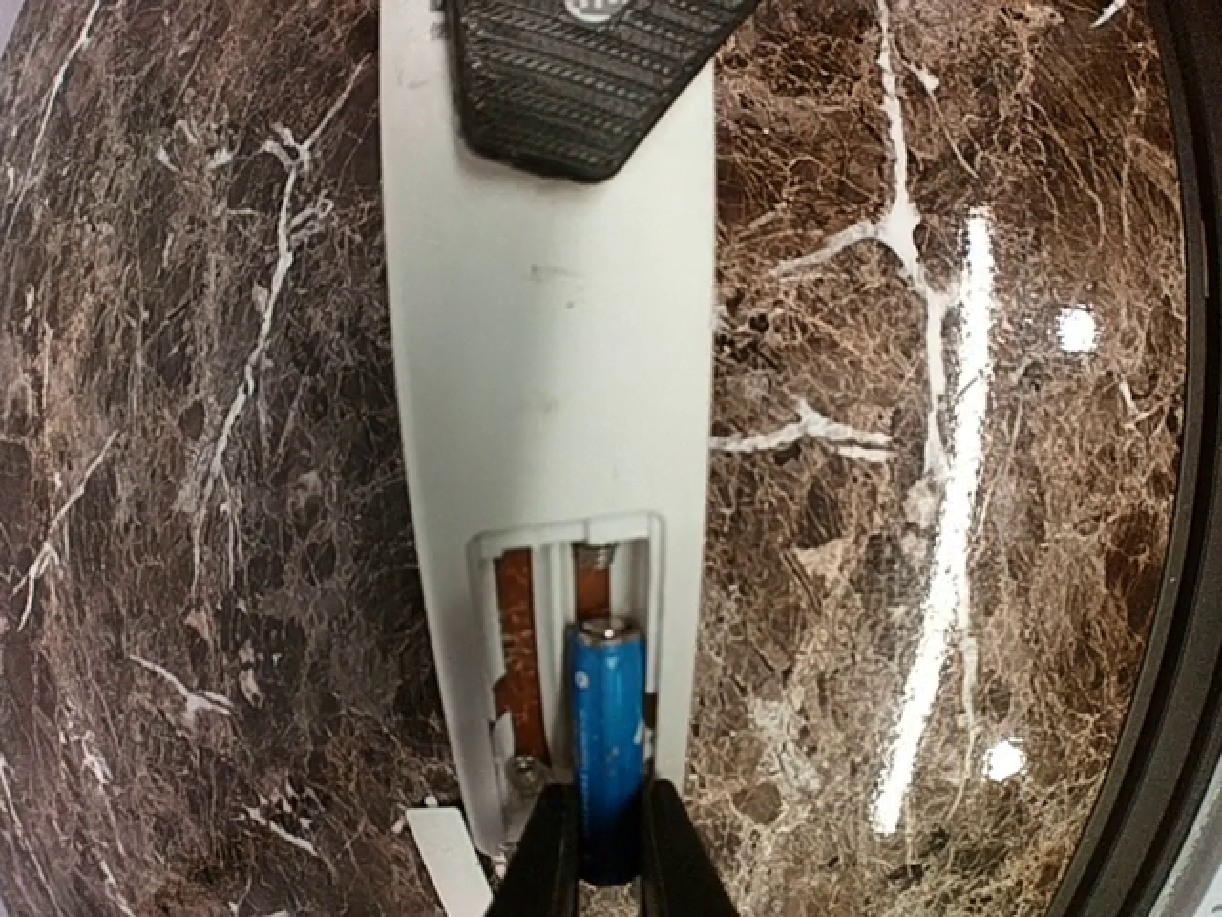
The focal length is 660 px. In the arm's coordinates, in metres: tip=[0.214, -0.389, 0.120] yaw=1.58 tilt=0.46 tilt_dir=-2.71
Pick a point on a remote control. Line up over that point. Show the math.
Remote control: pixel (554, 381)
Where the gripper would land: (610, 808)
Gap right in the picture ≈ 0.000 m
Gap up in the picture ≈ 0.062 m
Picture right, in the arm's axes = (cos(yaw), sin(yaw)) = (cos(1.58), sin(1.58)) = (-0.009, 1.000)
Picture up, in the arm's axes = (-sin(yaw), cos(yaw)) = (-1.000, -0.009)
Move = gap right * picture right + gap up * picture up = 0.000 * (-0.009, 1.000) + 0.062 * (-1.000, -0.009) = (-0.062, -0.001) m
New position = tip + move = (0.214, -0.389) + (-0.062, -0.001) = (0.152, -0.390) m
Length of the move = sqrt((-0.062)^2 + (-0.001)^2) = 0.062 m
Lined up before moving (within 0.02 m)? 0.062 >= 0.02, so no
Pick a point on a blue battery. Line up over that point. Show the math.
Blue battery: pixel (608, 717)
Where the gripper would land: (610, 808)
Gap right in the picture ≈ 0.001 m
Gap up in the picture ≈ 0.020 m
Picture right, in the arm's axes = (cos(yaw), sin(yaw)) = (cos(1.58), sin(1.58)) = (-0.009, 1.000)
Picture up, in the arm's axes = (-sin(yaw), cos(yaw)) = (-1.000, -0.009)
Move = gap right * picture right + gap up * picture up = 0.001 * (-0.009, 1.000) + 0.020 * (-1.000, -0.009) = (-0.020, 0.001) m
New position = tip + move = (0.214, -0.389) + (-0.020, 0.001) = (0.194, -0.388) m
Length of the move = sqrt((-0.020)^2 + 0.001^2) = 0.02002 m
Lined up before moving (within 0.02 m)? 0.02002 >= 0.02, so no
